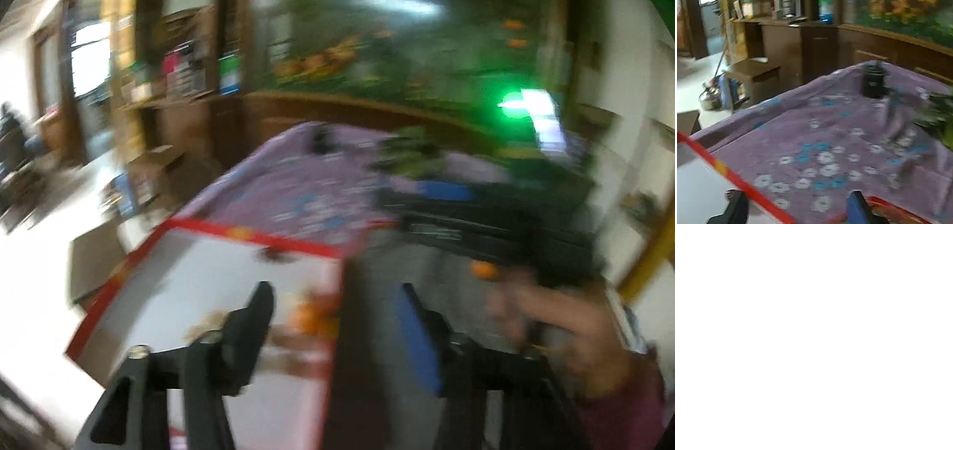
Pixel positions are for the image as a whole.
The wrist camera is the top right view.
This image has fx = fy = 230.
Q1. Tell me how far into the scene the purple flowered cloth at (829, 142) sits, measured from the camera. Give it in inches. Number only.
A1. 14.7

Q2. The black cup at (874, 80) — depth (inches)? Number only.
A2. 19.2

Q3. Say whether point (906, 218) is located less than 7.3 inches from the camera that shot this.
A3. no

Q4. How far away from the viewer does point (946, 157) sit (inches)? Number only.
A4. 13.0

Q5. From where the camera sits, does point (773, 212) lie nearer than point (919, 57)?
A5. yes

